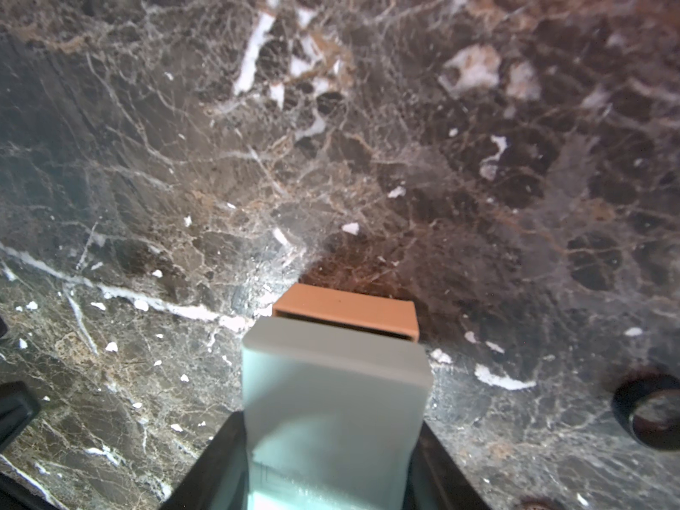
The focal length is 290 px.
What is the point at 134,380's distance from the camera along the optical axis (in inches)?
5.88

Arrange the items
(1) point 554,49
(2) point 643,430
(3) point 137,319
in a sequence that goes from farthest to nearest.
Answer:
(3) point 137,319, (2) point 643,430, (1) point 554,49

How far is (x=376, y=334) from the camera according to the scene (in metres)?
0.08

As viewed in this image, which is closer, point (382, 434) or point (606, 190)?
point (382, 434)

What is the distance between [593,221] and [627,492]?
0.10m

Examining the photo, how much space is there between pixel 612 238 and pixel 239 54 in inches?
5.39

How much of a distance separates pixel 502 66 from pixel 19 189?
21.3 centimetres

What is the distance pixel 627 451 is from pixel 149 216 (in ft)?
0.69

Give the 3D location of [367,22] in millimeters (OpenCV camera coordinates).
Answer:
(8, -69, 94)

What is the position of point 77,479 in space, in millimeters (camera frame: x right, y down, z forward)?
(-184, 147, 182)

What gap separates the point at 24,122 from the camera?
0.12 meters

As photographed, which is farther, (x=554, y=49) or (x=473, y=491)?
(x=554, y=49)

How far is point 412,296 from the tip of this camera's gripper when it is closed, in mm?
55

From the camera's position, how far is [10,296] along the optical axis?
0.15m

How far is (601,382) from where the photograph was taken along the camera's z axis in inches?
4.31

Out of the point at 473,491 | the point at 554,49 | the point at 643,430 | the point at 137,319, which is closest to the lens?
the point at 473,491

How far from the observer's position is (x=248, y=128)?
0.352 ft

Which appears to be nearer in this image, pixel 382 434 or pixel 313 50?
pixel 382 434

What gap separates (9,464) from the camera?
0.633ft

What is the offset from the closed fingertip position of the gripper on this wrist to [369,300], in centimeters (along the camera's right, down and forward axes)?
(1.7, -3.7, 1.3)

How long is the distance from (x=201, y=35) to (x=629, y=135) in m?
0.14

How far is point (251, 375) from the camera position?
0.08m

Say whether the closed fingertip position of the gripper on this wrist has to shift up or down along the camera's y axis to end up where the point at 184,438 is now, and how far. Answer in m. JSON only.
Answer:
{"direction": "down", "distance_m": 0.044}

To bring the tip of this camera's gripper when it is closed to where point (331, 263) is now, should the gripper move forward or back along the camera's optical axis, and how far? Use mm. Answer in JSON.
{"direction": "forward", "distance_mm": 21}

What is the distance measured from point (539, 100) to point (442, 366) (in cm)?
9.1

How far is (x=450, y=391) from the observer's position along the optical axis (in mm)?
120

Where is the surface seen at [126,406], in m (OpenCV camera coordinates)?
(-0.125, 0.083, 0.156)
